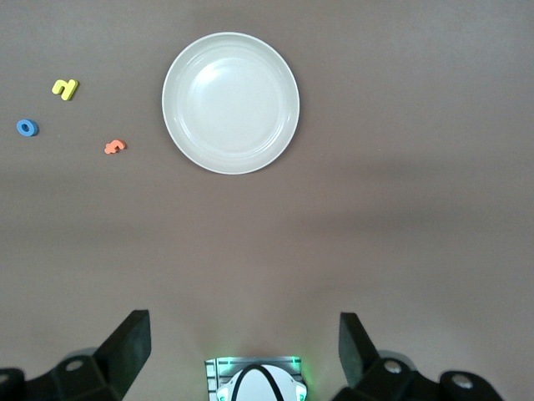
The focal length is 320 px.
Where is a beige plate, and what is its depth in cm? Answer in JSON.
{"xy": [229, 102], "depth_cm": 48.3}
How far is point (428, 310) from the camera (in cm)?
62.5
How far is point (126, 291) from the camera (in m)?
0.593
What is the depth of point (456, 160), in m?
0.528
